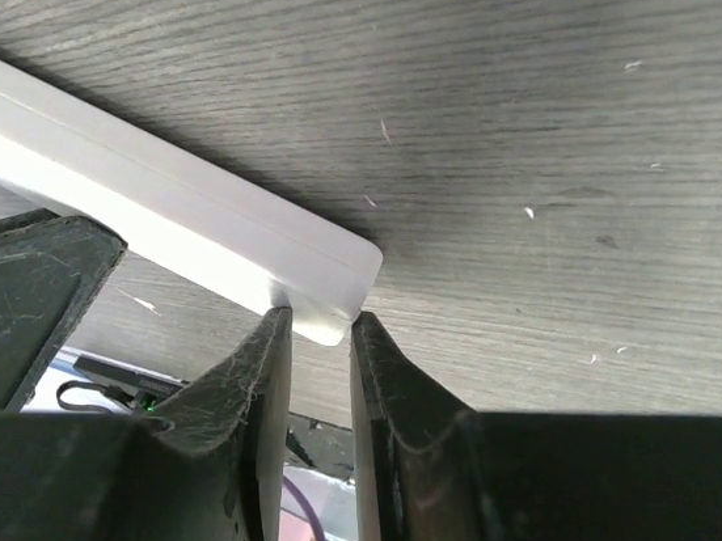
<question>Camera-to-pixel 309,146 range, in mm?</question>
<answer>120 mm.</answer>
<question>Looking at this photo, what's the depth of pixel 273,239, in mm?</question>
<answer>130 mm.</answer>
<question>Give me the range from the camera to pixel 203,402. I need it in mm.</question>
<answer>82 mm.</answer>
<question>Depth to pixel 152,494, please. I need it in mm.</question>
<answer>39 mm.</answer>
<question>Which of pixel 239,7 or pixel 671,410 is the shorter distance from the camera?</question>
<answer>Pixel 239,7.</answer>
